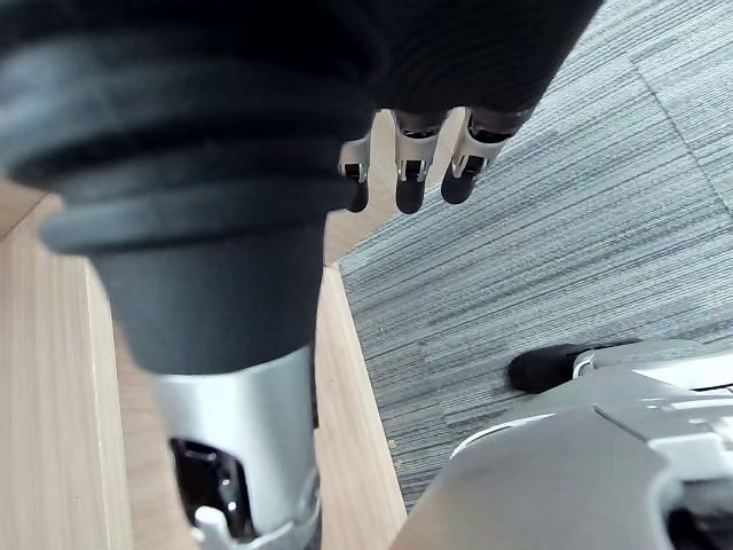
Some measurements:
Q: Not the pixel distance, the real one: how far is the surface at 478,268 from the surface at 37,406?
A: 59.8 cm
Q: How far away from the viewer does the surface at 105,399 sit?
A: 25.5 cm
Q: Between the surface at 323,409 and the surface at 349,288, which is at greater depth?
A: The surface at 349,288
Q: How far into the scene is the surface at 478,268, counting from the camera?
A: 60.9 cm
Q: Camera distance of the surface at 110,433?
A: 24.9 cm
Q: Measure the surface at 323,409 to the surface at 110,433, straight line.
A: 40.2 cm
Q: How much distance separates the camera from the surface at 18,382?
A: 30.2 cm
